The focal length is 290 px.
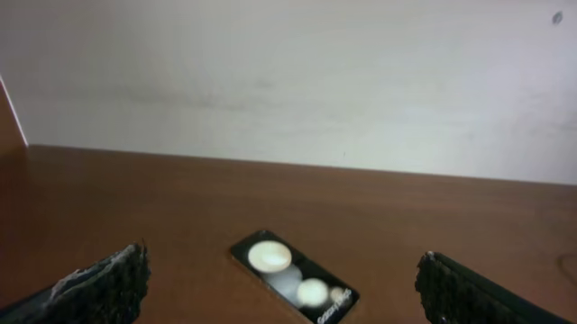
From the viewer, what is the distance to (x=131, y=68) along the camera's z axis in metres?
0.57

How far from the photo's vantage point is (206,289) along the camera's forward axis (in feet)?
1.09

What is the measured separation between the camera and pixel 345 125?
615 millimetres

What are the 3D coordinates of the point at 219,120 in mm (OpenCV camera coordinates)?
(-145, -89, 612)

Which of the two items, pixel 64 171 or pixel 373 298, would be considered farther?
pixel 64 171

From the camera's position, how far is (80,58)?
0.56 meters

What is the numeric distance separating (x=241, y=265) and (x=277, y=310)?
3.06 inches

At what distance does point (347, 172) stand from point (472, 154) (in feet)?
0.92

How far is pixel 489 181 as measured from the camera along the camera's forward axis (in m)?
0.66

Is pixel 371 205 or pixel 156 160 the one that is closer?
pixel 371 205

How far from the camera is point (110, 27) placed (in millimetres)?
536

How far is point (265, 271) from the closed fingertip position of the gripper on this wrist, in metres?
0.29

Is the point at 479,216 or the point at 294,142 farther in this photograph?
the point at 294,142

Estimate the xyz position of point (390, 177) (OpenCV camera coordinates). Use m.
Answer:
(0.221, 0.033, 0.637)

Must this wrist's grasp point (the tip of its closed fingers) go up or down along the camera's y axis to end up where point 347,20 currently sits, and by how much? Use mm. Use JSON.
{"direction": "up", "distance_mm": 292}

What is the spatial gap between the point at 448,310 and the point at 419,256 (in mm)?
371

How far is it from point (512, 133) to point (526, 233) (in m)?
0.24

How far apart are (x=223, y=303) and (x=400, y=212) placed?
1.109 feet

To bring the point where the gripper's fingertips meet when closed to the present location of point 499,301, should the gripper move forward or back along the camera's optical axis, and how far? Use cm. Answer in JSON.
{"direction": "back", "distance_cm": 3.2}

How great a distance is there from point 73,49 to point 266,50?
0.37 m

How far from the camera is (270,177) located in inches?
23.33

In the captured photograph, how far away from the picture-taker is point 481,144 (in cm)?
63.2

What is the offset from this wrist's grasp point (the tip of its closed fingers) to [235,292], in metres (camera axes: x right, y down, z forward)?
(-0.060, 0.116, 0.238)

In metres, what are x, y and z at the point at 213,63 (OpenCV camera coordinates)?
(-0.146, -0.191, 0.563)

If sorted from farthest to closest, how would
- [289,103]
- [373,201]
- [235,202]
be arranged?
1. [289,103]
2. [373,201]
3. [235,202]

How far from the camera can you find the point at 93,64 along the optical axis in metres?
0.56

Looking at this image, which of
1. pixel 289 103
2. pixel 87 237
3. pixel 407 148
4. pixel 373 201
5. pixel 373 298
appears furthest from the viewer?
pixel 407 148
